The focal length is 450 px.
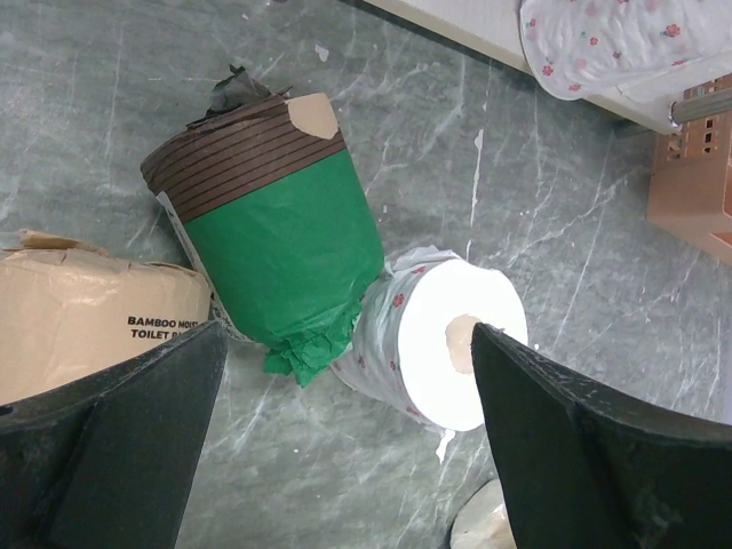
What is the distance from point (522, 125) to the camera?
1.570ft

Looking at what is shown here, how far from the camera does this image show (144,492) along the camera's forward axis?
0.290 feet

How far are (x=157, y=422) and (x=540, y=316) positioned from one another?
464mm

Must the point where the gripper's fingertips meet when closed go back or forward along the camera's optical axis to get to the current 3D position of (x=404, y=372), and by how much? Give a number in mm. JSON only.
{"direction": "forward", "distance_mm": 112}

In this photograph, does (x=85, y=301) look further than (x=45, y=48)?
No

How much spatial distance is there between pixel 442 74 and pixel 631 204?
338 mm

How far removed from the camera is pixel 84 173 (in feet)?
0.906

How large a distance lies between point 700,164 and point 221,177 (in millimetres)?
607

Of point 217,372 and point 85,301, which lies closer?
point 217,372

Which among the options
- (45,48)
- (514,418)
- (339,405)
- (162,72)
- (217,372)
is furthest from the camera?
(339,405)

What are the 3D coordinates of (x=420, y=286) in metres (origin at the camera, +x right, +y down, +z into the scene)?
(0.033, 0.005, 0.267)

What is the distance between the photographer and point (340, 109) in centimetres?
36.8

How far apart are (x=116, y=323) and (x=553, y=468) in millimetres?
179

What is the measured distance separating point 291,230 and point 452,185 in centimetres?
23.5

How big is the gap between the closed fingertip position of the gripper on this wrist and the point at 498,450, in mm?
53

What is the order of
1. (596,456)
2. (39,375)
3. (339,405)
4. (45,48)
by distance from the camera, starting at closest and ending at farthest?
(596,456), (39,375), (45,48), (339,405)

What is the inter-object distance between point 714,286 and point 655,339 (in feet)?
0.633

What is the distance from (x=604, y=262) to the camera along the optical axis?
0.554 meters

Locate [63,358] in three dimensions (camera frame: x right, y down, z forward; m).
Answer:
(-0.125, 0.033, 0.183)

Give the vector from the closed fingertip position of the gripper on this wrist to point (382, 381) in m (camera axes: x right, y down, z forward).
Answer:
(0.010, 0.047, 0.134)

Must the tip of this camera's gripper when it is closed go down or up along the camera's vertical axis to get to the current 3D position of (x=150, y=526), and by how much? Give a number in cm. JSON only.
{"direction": "down", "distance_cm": 3.3}

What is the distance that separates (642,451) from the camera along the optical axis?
0.067 m

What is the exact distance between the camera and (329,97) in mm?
362

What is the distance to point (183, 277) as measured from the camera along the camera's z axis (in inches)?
8.67

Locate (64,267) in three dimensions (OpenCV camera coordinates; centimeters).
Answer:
(-12.6, -0.4, 18.6)

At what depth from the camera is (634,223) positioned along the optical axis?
0.588m

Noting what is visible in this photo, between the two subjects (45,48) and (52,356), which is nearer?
(52,356)
